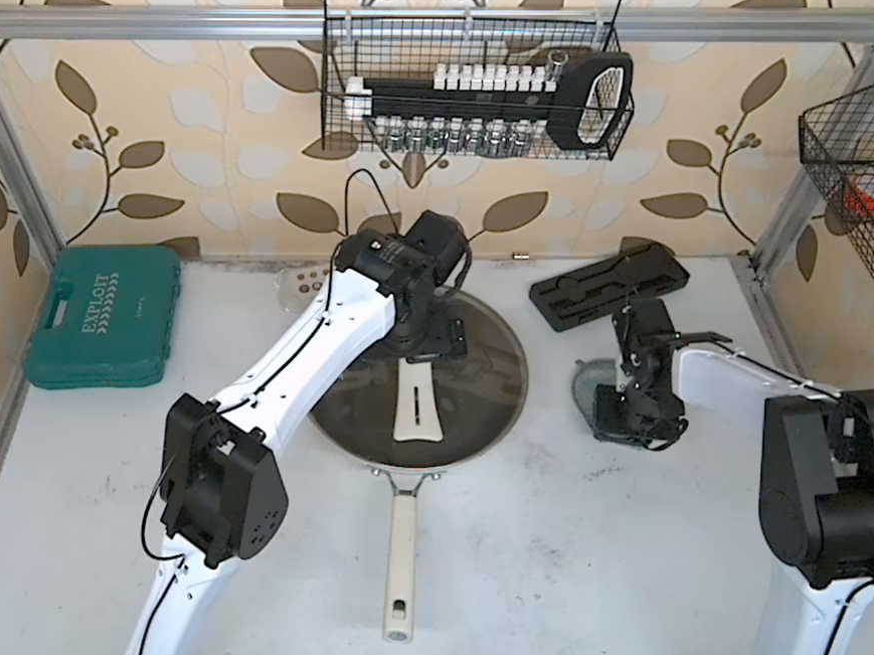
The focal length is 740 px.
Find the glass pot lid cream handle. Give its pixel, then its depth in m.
(405, 417), 0.871 m
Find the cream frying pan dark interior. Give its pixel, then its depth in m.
(406, 464), 0.876 m
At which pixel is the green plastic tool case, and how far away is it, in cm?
(113, 312), 109.2 cm
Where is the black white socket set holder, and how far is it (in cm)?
(463, 110), 87.2 cm
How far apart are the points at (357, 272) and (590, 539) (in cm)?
50.1
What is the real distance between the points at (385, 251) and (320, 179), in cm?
50.2
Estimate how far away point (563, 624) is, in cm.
86.1
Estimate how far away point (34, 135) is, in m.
1.086
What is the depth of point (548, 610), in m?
0.872
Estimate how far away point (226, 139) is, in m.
1.086
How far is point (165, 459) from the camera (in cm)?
60.1
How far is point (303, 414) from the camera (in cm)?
61.0
